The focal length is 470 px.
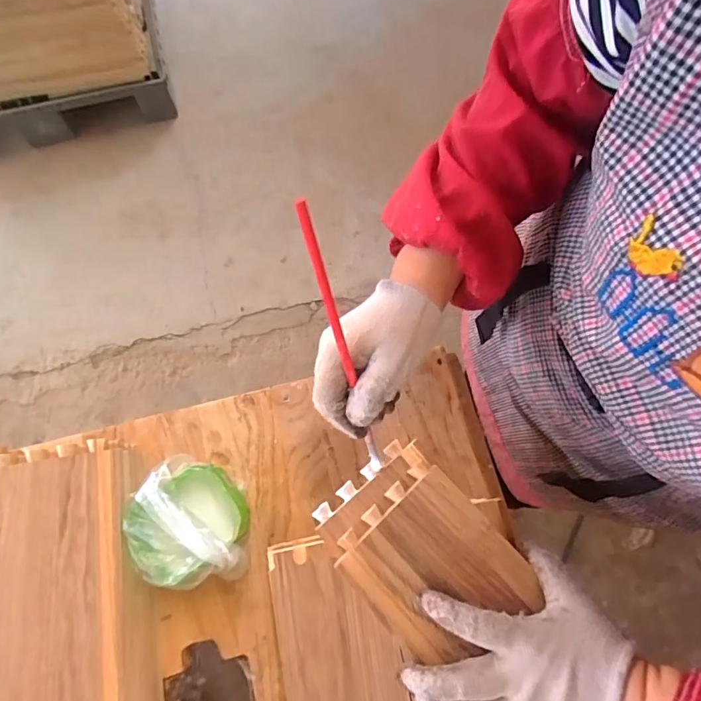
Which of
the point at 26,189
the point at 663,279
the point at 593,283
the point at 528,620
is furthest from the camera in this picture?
the point at 26,189

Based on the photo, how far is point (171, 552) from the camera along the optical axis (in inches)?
16.11

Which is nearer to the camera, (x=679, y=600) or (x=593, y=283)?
(x=593, y=283)

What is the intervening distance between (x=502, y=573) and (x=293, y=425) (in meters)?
0.249

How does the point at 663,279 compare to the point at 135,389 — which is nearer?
the point at 663,279

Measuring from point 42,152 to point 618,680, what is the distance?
82.88 inches

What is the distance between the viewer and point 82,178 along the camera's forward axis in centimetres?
162.1

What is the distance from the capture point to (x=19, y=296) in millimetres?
1391

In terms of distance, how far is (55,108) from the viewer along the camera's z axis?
155.6cm

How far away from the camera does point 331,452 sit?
1.695 ft

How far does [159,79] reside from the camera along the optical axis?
5.141 ft

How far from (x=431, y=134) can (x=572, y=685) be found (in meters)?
1.846

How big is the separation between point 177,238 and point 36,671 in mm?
1270

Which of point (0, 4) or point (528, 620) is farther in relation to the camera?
point (0, 4)

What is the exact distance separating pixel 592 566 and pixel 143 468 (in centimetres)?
119.0

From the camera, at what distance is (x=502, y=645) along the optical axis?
34.2 cm

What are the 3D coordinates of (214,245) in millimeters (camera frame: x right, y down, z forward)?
(-432, -335, 1469)

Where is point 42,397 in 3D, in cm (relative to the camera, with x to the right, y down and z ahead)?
(-89.8, 13.4, 135.4)

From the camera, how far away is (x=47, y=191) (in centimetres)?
154.4

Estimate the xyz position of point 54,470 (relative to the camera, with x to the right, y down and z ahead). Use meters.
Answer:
(-0.262, 0.106, 0.414)

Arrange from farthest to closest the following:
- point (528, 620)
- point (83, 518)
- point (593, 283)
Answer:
point (83, 518), point (528, 620), point (593, 283)

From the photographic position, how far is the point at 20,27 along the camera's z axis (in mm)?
1293

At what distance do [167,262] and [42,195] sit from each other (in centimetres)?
56.1
